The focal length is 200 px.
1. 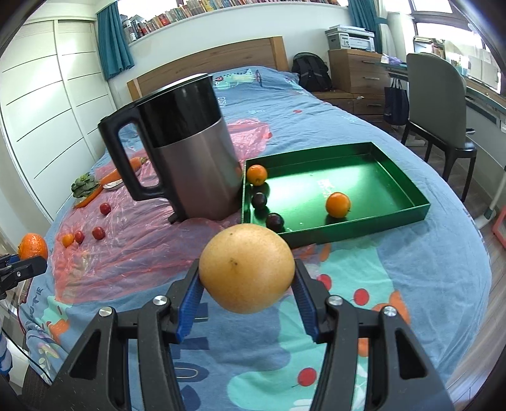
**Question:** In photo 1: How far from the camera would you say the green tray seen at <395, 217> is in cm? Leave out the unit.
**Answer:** 21.6

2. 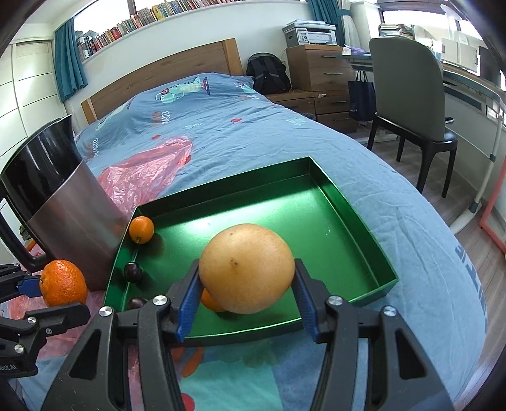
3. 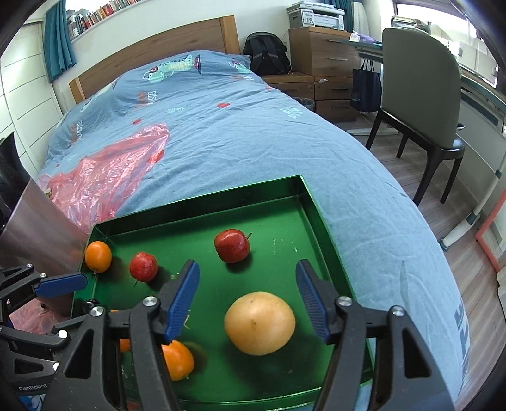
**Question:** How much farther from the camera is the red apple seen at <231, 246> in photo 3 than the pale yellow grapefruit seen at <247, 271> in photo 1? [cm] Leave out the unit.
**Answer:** 9.3

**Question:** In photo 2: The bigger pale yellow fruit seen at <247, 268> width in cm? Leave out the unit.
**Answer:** 5.1

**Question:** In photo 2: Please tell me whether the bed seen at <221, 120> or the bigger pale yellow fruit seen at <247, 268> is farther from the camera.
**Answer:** bed

